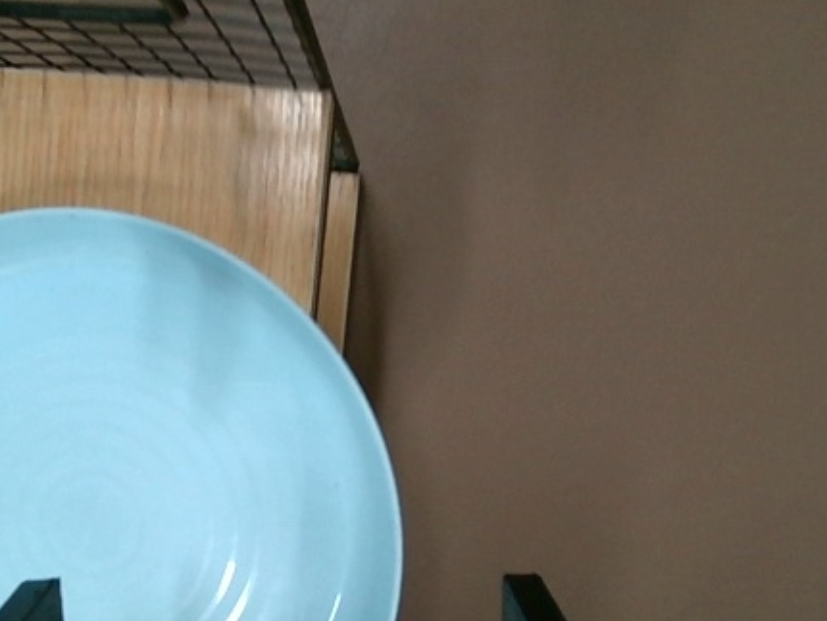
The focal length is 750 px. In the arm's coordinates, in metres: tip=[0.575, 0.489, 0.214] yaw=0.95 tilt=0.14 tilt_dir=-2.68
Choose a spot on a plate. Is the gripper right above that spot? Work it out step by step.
Plate: pixel (77, 397)
Spot straight below the gripper: (306, 534)
Gap right in the image ≈ -0.064 m
Gap up in the image ≈ 0.036 m
Image right, in the arm's axes = (cos(yaw), sin(yaw)) = (cos(0.95), sin(0.95)) = (0.582, 0.813)
Image up, in the arm's axes = (-sin(yaw), cos(yaw)) = (-0.813, 0.582)
Move = gap right * image right + gap up * image up = -0.064 * (0.582, 0.813) + 0.036 * (-0.813, 0.582) = (-0.067, -0.031) m
Target = tip + move = (0.575, 0.489) + (-0.067, -0.031) = (0.508, 0.458) m
Distance to move = sqrt((-0.067)^2 + (-0.031)^2) = 0.074 m
Lined up (within 0.02 m)? 0.074 >= 0.02, so no
